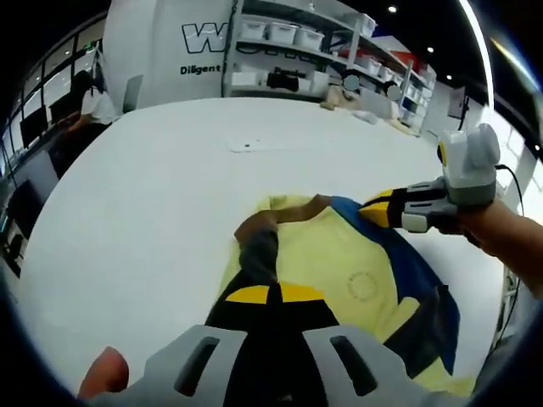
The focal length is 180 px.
Prompt: How long would a straight line from the point at (178, 87) to the point at (245, 130) be? (Unit: inches) Reply in plain English.
Response: I get 85.6 inches.

Prompt: which is nearer, the point at (381, 96) or the point at (127, 160)
Reply in plain English.
Response: The point at (127, 160) is closer.

Prompt: Between the point at (313, 158) and the point at (245, 130), which is nearer the lens? Reply in plain English.
Response: The point at (313, 158) is nearer the lens.

Prompt: If I'm looking through this camera, how far away is the point at (177, 269)? (Unit: inches) Reply in plain English.
Response: The camera is 5.4 inches from the point at (177, 269).

Prompt: Work out which of the point at (324, 221) and the point at (178, 87) is closer to the camera. Reply in plain English.
Response: the point at (324, 221)

Prompt: If I drew a straight line from the point at (381, 96) to the point at (127, 160), how long would it be? (Unit: inches) Reply in plain English.
Response: Straight line: 65.2 inches.

